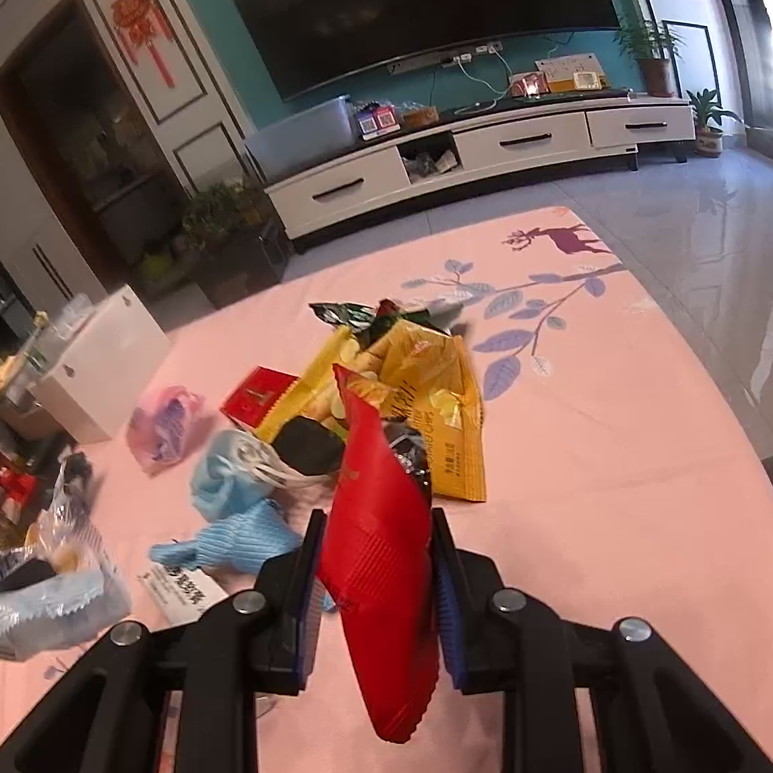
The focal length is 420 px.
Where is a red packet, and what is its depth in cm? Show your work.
Location: (373, 565)
Edges: (320, 557), (428, 551)
Span in the image = √((428 − 320)² + (557 − 551)²) = 108 px
Actual span ≈ 2.3 cm
Distance = focal length × actual span ÷ span in the image = 420 × 2.3 ÷ 108 = 8.9 cm
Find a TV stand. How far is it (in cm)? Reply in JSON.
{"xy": [514, 137], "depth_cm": 143.8}
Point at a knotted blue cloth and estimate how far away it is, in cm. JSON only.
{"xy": [244, 540], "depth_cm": 22.9}
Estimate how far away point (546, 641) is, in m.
0.062
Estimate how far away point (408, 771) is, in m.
0.143
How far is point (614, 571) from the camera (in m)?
0.176
